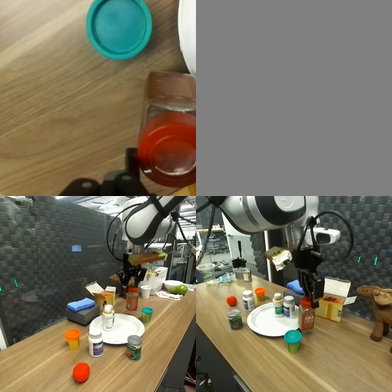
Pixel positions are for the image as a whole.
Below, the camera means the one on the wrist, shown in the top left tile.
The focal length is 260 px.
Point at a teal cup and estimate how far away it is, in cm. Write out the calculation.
Location: (119, 28)
Opposite edges: (86, 30), (151, 30)
Size in pixels = 151 - 86 = 65 px
Actual size ≈ 5.1 cm
Depth = focal length × actual size / size in pixels = 260 × 5.1 / 65 = 20.4 cm
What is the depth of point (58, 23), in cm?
25.3
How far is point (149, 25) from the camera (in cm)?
19.6
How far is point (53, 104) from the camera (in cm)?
29.1
